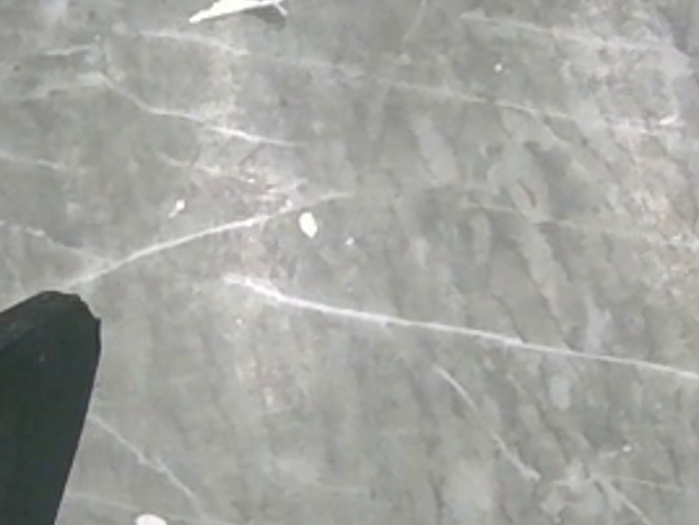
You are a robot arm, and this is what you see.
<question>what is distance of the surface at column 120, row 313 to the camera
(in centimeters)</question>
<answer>38.3</answer>
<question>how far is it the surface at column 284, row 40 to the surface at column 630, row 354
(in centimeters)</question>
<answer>16.0</answer>
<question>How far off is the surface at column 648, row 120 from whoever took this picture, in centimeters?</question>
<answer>35.5</answer>
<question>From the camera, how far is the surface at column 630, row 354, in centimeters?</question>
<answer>34.0</answer>
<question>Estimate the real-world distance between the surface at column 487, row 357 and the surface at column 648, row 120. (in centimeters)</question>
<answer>9.2</answer>
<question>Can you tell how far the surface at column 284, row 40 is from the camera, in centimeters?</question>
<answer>39.3</answer>
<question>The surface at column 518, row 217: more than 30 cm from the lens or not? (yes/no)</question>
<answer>Yes</answer>
